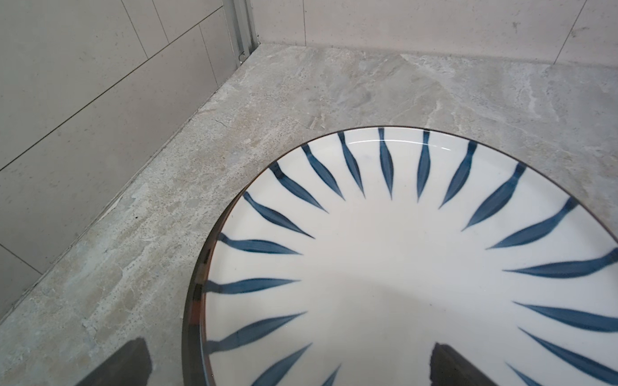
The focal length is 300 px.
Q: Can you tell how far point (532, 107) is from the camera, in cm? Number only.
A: 28.7
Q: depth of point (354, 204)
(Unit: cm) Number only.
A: 19.2
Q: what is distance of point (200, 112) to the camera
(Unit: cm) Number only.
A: 31.9
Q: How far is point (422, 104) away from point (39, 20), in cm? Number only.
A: 33.8
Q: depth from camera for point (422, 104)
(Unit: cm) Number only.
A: 30.2
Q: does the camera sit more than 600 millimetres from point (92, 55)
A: Nope
